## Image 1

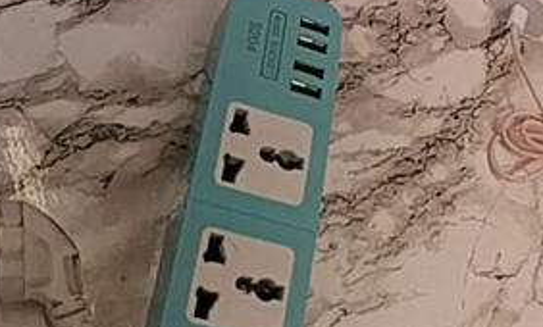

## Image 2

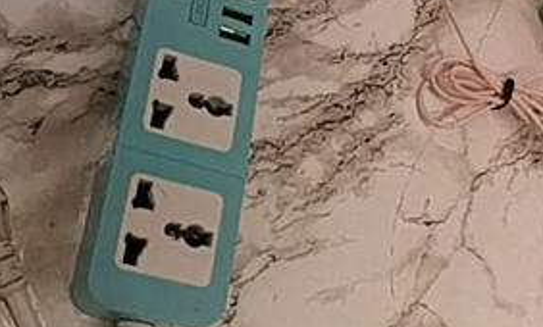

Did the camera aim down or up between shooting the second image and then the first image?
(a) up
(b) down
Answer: (a)
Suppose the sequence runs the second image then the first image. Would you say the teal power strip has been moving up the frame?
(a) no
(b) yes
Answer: (a)
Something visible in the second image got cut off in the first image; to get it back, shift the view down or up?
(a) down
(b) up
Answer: (a)
